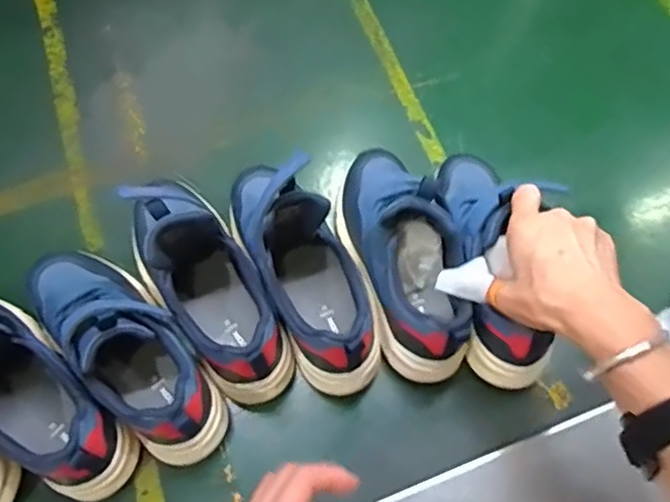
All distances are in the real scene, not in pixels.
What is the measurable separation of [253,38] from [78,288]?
1.111ft

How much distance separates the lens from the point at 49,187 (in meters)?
0.61

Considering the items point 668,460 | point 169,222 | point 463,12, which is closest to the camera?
point 668,460

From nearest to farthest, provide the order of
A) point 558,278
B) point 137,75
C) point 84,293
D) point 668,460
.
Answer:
point 668,460
point 558,278
point 84,293
point 137,75

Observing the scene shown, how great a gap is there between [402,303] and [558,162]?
31.4cm

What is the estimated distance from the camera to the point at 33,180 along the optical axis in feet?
2.03

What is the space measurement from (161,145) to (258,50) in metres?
0.15

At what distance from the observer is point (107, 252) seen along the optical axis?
1.949 feet

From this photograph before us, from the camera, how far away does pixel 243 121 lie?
0.65 m

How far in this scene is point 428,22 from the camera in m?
0.75

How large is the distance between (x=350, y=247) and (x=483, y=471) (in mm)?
223

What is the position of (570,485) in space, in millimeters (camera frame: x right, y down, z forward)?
(184, 183, 480)

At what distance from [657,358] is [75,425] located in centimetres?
37.9

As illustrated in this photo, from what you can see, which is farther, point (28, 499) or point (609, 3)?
point (609, 3)

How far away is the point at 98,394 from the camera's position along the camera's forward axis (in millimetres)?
449

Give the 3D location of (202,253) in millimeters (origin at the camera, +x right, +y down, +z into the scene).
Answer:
(-122, 3, 566)

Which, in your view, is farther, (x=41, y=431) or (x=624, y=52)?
(x=624, y=52)

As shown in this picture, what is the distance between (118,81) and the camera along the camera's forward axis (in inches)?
26.42

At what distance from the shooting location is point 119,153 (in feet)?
2.06

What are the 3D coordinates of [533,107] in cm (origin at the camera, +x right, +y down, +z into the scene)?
(22.9, -16.6, 71.2)

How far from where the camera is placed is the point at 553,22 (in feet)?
2.43

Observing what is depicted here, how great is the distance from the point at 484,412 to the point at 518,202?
0.20m

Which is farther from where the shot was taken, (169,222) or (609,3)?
(609,3)
